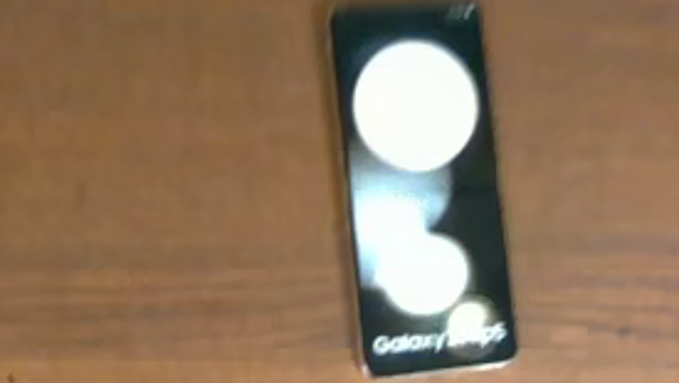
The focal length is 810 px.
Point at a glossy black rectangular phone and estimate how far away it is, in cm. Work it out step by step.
Pixel: (433, 290)
Edge pixels: (405, 3), (440, 369)
Apparent span = sqrt((440 - 405)**2 + (369 - 3)**2) = 368 px
Physical span ~ 16.4 cm
Distance = focal length * physical span / apparent span = 810 * 16.4 / 368 = 36.1 cm
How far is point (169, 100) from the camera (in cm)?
34.8
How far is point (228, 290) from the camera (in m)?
0.35
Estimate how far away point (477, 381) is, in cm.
35.8
